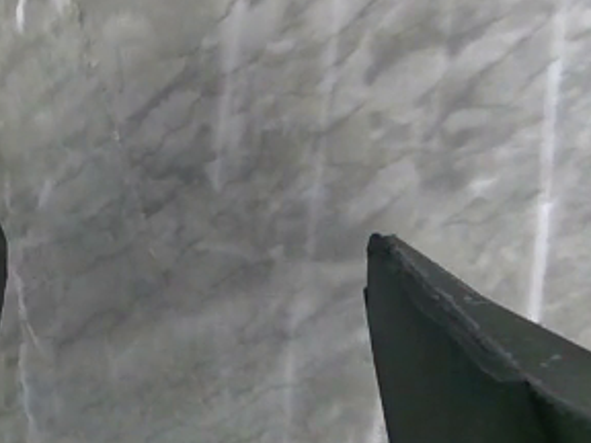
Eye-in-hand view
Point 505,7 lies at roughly 24cm from the camera.
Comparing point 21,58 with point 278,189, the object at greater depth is point 278,189.
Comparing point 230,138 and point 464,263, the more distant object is point 464,263.
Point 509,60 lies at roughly 24cm from the camera.
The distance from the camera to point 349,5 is 22cm.
